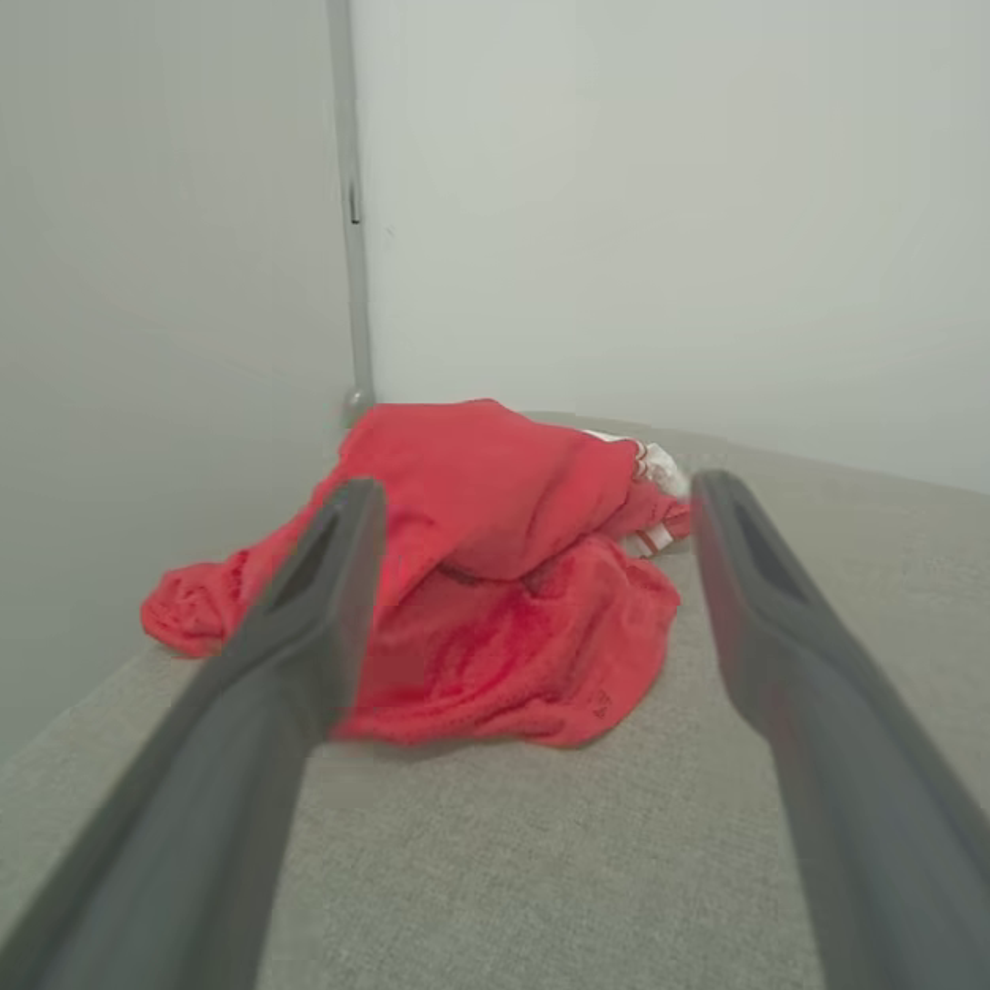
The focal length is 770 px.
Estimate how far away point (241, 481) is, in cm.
76.6
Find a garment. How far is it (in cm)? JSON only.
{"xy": [498, 593], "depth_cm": 31.6}
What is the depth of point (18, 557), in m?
0.564
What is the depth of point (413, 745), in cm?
29.4
